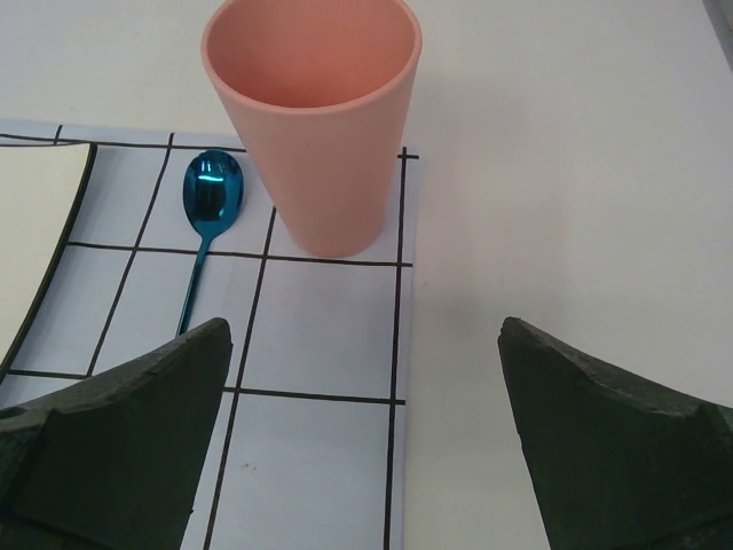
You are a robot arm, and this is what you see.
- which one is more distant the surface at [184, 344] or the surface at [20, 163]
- the surface at [20, 163]
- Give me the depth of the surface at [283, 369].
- approx. 10 inches
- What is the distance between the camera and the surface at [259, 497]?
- approx. 8 inches
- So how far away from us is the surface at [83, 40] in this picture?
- approx. 15 inches
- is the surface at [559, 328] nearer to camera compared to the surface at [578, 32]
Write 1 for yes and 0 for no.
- 1
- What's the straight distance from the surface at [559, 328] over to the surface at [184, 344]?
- approx. 8 inches
